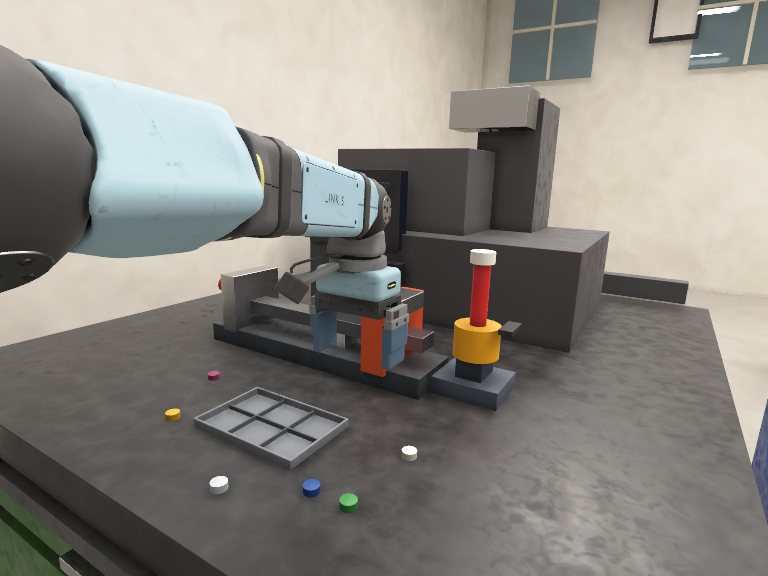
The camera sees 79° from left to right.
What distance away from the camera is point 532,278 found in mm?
1290

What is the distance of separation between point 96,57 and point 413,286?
223.2 centimetres

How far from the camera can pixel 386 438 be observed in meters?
0.840

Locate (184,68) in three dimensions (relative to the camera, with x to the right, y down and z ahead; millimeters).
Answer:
(-1240, -1364, 2880)

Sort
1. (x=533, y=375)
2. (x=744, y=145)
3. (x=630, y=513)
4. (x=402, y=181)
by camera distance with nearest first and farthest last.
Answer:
(x=630, y=513) → (x=533, y=375) → (x=402, y=181) → (x=744, y=145)

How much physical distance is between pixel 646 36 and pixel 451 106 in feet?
19.289

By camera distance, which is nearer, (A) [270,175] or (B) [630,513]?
(A) [270,175]

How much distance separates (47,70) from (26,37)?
2.745 m

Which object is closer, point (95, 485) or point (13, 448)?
point (95, 485)

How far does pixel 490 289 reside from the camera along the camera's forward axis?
4.462 feet

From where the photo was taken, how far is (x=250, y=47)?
3.284 metres

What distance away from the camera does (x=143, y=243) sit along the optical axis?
0.796 ft

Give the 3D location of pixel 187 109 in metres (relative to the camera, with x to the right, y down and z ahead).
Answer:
(-0.105, -0.096, 0.248)

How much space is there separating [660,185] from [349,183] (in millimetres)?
6837

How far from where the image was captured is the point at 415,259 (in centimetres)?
147.1

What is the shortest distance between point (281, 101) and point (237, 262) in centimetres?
130.4

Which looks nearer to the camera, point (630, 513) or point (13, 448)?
point (630, 513)

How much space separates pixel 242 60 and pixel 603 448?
3.356 meters

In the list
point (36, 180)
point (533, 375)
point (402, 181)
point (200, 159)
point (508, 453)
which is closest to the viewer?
point (36, 180)

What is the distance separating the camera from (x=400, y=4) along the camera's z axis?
190.18 inches

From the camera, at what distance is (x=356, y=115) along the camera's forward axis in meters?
4.460

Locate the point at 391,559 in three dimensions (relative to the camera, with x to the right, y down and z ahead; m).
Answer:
(0.009, 0.337, 0.576)

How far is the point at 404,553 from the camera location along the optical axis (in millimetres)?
586
